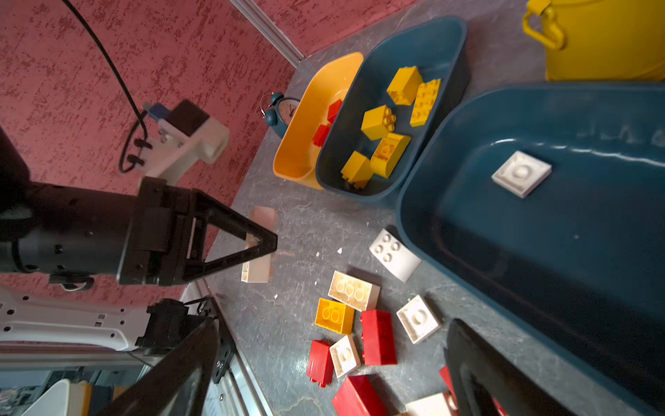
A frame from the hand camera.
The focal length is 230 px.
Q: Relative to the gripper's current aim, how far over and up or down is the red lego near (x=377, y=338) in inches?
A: right by 2.1, down by 5.4
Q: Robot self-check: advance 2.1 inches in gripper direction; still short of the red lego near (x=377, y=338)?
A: yes
